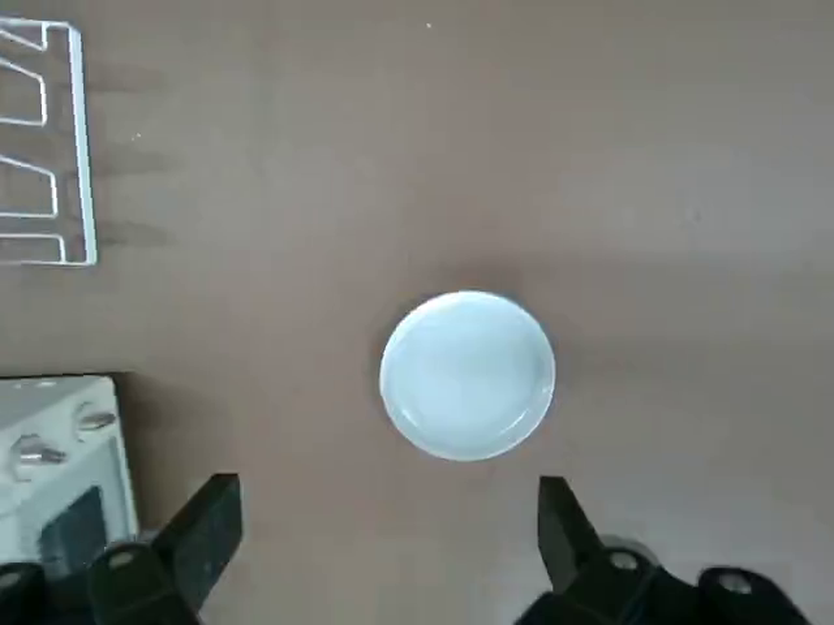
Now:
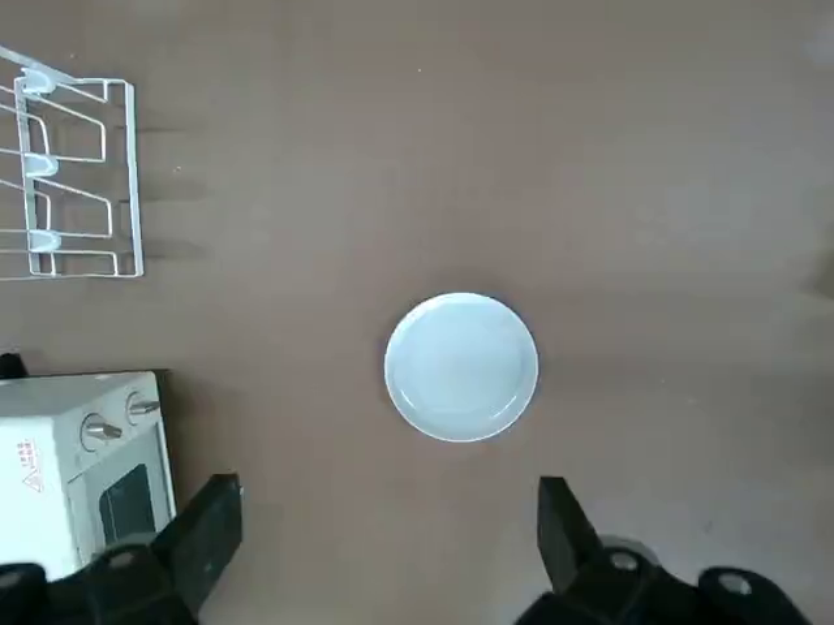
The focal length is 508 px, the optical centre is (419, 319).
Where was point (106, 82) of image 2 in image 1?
[45, 26]
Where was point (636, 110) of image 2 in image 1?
[680, 83]
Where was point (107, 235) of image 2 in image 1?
[51, 214]
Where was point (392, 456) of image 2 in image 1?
[387, 474]
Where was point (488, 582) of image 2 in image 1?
[490, 611]
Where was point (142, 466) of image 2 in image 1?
[95, 489]
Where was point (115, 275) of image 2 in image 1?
[61, 262]
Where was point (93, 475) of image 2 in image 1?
[27, 510]
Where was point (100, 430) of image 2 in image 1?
[38, 456]
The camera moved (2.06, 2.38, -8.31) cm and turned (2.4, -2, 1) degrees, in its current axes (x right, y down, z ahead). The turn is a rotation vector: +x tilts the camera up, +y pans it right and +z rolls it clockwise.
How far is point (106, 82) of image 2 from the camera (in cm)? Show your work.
In image 1: (45, 26)
Lens distortion: small
Corrected for the turn = (45, 26) rotated by (-2.4, 2, -1) degrees = (75, 66)
Disparity in x = 75 - 106 = -31 px
Pixels from centre = 75 - 419 = -344 px
Depth = (focal length * move right - pixels from centre * move ahead) / disparity = (508 * 2.06 - (-344) * (-8.31)) / (-31) = (1046.48 - 2858.64) / (-31) = -1812.16 / (-31) = 58.5 cm
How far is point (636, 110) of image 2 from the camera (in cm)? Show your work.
In image 1: (680, 83)
Lens distortion: small
Corrected for the turn = (680, 83) rotated by (-2.4, 2, -1) degrees = (694, 100)
Disparity in x = 694 - 636 = 58 px
Pixels from centre = 694 - 419 = 275 px
Depth = (focal length * move right - pixels from centre * move ahead) / disparity = (508 * 2.06 - 275 * (-8.31)) / 58 = (1046.48 - (-2285.25)) / 58 = 3331.73 / 58 = 57.4 cm
